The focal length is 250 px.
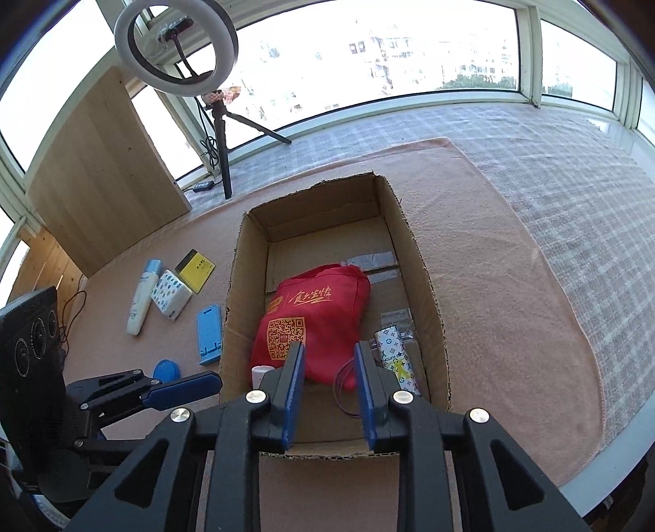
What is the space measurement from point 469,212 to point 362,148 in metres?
0.240

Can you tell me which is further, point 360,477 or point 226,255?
point 226,255

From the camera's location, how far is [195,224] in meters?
0.436

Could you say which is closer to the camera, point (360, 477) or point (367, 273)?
point (360, 477)

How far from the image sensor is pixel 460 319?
21.2 cm

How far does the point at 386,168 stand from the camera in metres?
0.355

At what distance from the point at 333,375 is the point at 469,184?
11.92 inches

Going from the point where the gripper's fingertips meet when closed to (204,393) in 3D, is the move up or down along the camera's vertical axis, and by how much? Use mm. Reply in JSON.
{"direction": "down", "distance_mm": 40}

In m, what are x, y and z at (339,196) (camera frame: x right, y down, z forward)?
(0.012, -0.101, 0.279)

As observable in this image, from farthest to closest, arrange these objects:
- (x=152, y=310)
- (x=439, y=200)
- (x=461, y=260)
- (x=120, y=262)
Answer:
(x=120, y=262)
(x=152, y=310)
(x=439, y=200)
(x=461, y=260)

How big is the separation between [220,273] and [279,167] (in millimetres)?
249

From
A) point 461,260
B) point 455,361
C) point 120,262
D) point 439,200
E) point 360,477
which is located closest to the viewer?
point 360,477

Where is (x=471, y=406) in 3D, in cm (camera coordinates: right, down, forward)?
(12.1, 10.3, 17.0)

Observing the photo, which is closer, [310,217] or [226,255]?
[310,217]

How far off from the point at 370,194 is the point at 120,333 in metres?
0.493

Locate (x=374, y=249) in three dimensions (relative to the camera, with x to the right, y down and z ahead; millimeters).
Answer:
(50, -38, 274)

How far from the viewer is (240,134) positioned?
1.677ft

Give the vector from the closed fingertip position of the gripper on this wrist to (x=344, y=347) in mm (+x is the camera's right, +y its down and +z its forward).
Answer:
(11, 13, 64)

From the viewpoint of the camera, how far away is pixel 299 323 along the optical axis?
0.199 meters

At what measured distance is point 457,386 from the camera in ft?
0.601

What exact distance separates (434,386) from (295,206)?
0.238m

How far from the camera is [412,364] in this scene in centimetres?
19.8

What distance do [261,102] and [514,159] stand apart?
0.536 m

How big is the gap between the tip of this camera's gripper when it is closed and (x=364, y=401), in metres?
0.049

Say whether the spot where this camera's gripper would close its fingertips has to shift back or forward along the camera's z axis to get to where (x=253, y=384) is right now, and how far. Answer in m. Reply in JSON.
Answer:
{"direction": "forward", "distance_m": 0.064}

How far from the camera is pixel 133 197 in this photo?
1.390ft

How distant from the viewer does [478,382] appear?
17.8 cm
